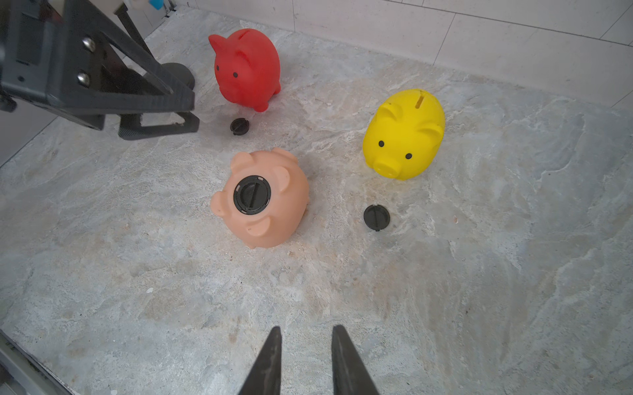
Horizontally in the image, the yellow piggy bank @ <405, 129> is, relative to the red piggy bank @ <247, 56>, to the right.
From the camera's view, relative to the yellow piggy bank @ <405, 129>, the peach-pink piggy bank @ <260, 204> is on the left.
In image terms, the vertical direction the yellow piggy bank @ <405, 129> must move to reach the peach-pink piggy bank @ <260, 204> is down.
